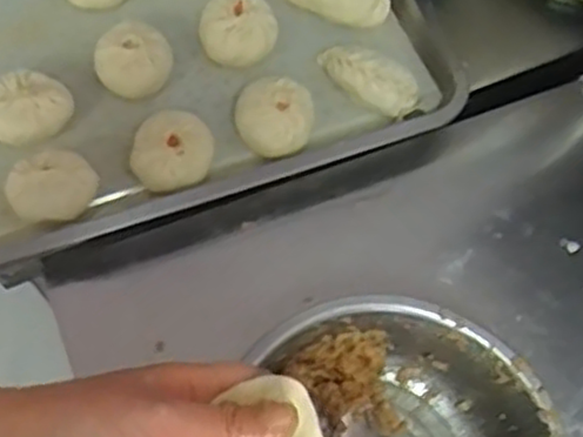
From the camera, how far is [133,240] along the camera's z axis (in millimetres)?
654

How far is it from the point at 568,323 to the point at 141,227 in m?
0.346

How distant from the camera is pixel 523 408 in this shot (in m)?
0.564

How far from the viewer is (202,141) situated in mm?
630

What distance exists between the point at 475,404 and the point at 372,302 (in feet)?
0.394

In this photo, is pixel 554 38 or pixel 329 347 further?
pixel 554 38

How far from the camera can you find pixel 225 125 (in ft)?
2.216

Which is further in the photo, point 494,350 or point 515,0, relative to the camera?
point 515,0

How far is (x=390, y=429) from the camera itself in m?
0.597

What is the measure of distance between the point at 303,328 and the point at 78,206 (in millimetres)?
203

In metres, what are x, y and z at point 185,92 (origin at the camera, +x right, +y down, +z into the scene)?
(-0.091, -0.108, 0.682)

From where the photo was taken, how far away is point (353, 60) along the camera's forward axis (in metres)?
0.665

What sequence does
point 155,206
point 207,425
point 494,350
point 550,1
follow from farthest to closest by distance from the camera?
point 550,1 → point 155,206 → point 494,350 → point 207,425

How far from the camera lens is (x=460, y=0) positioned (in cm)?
77.7

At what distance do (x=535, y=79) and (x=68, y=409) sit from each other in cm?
53.1

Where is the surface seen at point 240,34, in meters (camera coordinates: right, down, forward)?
(-0.043, -0.154, 0.667)

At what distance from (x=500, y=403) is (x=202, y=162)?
28.5 centimetres

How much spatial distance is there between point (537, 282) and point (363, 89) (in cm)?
20.9

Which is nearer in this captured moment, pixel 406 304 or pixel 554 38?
pixel 406 304

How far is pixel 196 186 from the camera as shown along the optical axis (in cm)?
62.8

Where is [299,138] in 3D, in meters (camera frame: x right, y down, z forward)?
(0.006, -0.065, 0.649)

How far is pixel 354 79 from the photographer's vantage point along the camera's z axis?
2.177 feet

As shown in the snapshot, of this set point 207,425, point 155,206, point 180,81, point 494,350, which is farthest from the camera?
point 180,81
